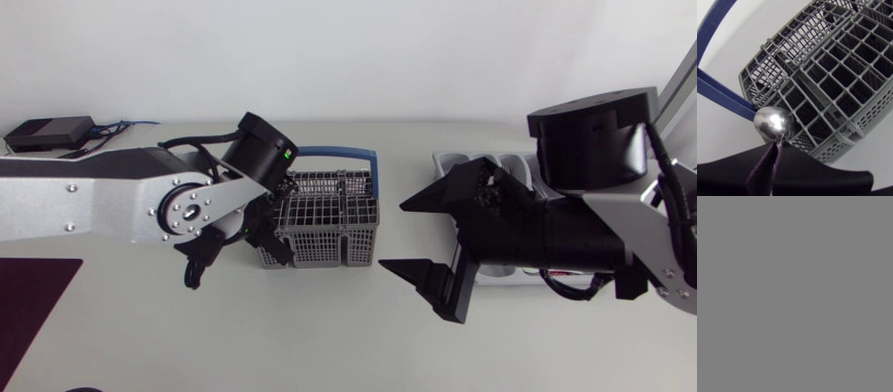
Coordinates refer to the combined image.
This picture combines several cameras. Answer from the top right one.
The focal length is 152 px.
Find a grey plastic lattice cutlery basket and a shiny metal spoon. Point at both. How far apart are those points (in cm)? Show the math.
Grey plastic lattice cutlery basket: pixel (857, 70), depth ~ 11.3 cm
Shiny metal spoon: pixel (771, 123), depth ~ 11.3 cm
Difference across the image ~ 8.2 cm
Depth difference = 11.3 - 11.3 = 0.0 cm
Total distance = sqrt(difference across the image**2 + depth difference**2) = sqrt(8.2**2 + 0.0**2) = 8.2 cm
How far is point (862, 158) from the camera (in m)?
0.184
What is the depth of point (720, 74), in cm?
49.9
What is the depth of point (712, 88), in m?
0.106
